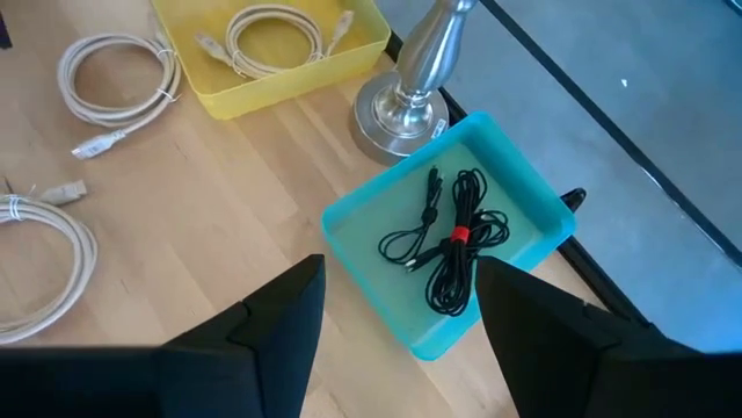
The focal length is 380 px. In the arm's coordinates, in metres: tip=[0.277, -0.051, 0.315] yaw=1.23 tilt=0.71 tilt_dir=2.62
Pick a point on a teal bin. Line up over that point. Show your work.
Teal bin: pixel (349, 226)
Where the gripper would land: (332, 322)
Error right in the picture ≈ 0.017 m
Error up in the picture ≈ 0.111 m
Picture right, in the arm's axes = (cos(yaw), sin(yaw)) = (cos(1.23), sin(1.23)) = (0.334, 0.942)
Picture up, in the arm's axes = (-sin(yaw), cos(yaw)) = (-0.942, 0.334)
Move = error right * picture right + error up * picture up = 0.017 * (0.334, 0.942) + 0.111 * (-0.942, 0.334) = (-0.099, 0.053) m
Goal = tip + move = (0.277, -0.051) + (-0.099, 0.053) = (0.178, 0.002) m
Length of the move = sqrt((-0.099)^2 + 0.053^2) = 0.112 m
Already lined up (within 0.02 m)? 0.112 >= 0.02, so no
